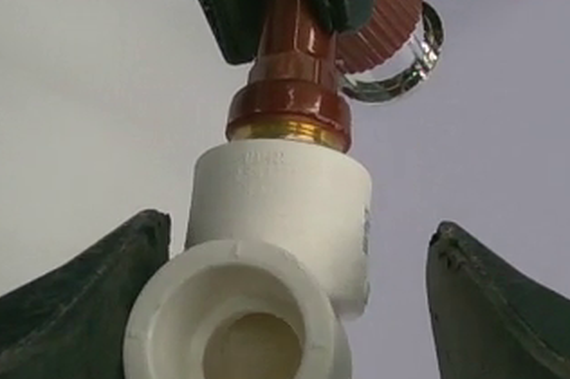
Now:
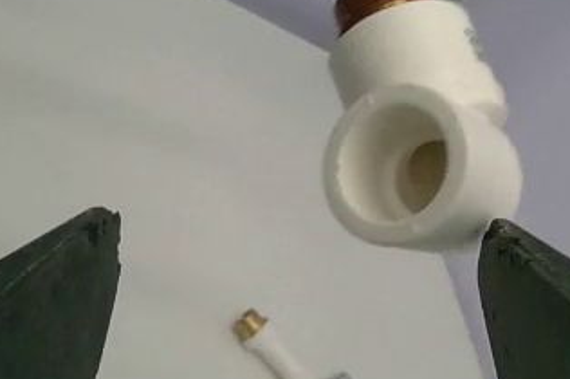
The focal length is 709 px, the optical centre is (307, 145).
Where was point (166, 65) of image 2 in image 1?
out of view
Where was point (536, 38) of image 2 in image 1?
hidden
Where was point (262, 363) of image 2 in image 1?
hidden
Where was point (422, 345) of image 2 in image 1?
hidden
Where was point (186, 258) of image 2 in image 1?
[51, 182]
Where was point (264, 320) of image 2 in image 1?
hidden
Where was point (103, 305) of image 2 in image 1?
on the gripper
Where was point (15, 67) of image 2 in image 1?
out of view
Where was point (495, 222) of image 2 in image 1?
on the gripper
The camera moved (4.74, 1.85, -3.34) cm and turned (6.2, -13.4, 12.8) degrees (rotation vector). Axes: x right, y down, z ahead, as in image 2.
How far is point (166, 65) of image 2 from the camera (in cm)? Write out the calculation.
In image 1: out of view, so can't triangulate
Estimated depth ≈ 65.3 cm
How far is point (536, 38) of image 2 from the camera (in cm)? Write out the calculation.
In image 1: hidden, so can't triangulate
Estimated depth ≈ 82.1 cm
